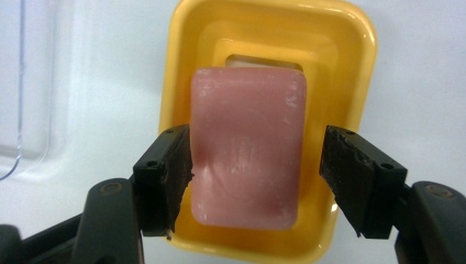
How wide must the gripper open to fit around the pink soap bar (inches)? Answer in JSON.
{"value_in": 1.7}

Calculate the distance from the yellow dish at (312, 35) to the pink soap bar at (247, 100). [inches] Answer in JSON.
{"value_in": 2.3}

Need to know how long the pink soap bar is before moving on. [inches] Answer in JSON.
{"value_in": 2.5}

